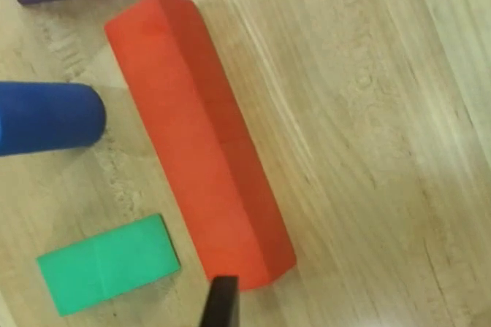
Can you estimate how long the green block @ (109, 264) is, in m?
About 0.07m, I think.
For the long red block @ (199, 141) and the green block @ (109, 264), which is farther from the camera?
The green block, by depth.
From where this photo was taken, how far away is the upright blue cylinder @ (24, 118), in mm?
Close to 268mm.
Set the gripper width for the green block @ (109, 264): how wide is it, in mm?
38mm wide.
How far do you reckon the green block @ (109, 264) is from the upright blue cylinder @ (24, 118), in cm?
Best guess: 9cm.
